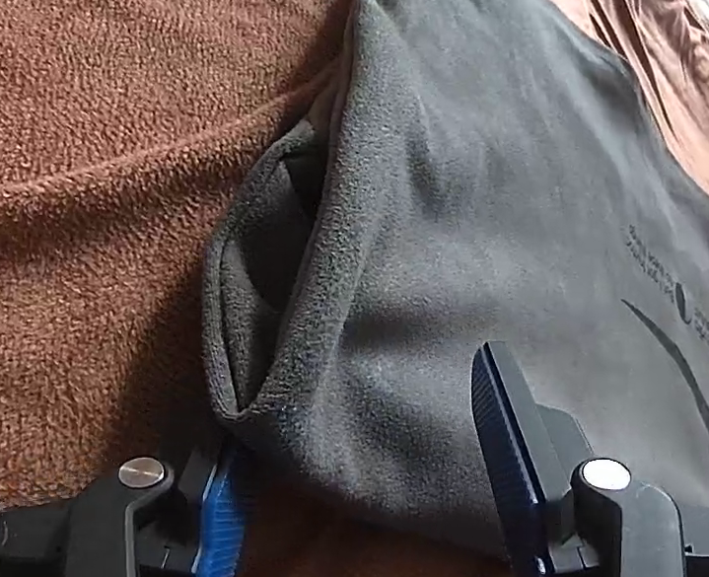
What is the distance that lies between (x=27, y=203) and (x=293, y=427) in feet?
0.208

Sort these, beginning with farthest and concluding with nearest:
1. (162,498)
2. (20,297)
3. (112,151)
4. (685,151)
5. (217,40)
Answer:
(685,151) > (217,40) > (112,151) > (20,297) > (162,498)

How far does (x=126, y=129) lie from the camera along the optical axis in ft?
0.426

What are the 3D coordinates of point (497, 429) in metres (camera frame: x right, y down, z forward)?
(0.024, 0.024, 0.098)

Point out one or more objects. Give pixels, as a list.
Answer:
- grey garment [493,205]

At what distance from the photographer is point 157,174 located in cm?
12.6

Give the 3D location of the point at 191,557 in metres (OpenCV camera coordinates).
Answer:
(-0.022, 0.037, 0.074)

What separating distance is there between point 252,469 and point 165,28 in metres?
0.114

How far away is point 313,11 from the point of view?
0.194 m

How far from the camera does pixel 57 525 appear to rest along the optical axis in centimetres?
7.6

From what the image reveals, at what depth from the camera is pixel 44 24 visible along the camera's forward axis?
0.395ft

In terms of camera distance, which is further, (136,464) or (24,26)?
(24,26)

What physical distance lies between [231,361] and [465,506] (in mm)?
65

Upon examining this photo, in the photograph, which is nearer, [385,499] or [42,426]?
[42,426]

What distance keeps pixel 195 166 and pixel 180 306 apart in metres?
0.033

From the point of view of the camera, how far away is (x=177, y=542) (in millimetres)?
77

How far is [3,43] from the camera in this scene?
11.1cm

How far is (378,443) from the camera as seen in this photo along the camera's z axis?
0.408 ft
